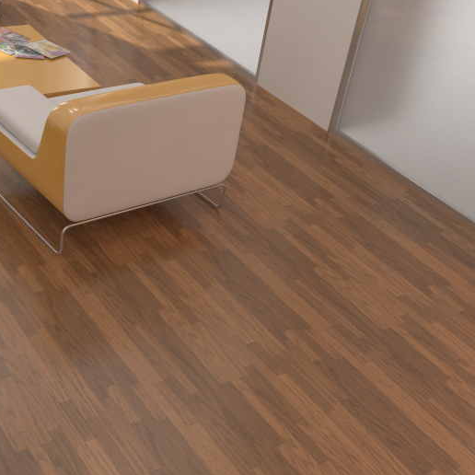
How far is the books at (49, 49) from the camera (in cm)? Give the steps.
Edge pixels: (24, 43), (69, 52)
True span ≈ 27.5 cm
Span in the image = √((69 - 24)² + (52 - 43)²) = 46 px
Focal length ≈ 820 px
Depth = focal length × true span / span in the image = 820 × 27.5 / 46 = 490.2 cm
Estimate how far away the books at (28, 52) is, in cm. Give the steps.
Edge pixels: (14, 54), (44, 56)
True span ≈ 17.9 cm
Span in the image = √((44 - 14)² + (56 - 54)²) = 30 px
Depth = focal length × true span / span in the image = 820 × 17.9 / 30 = 489.3 cm
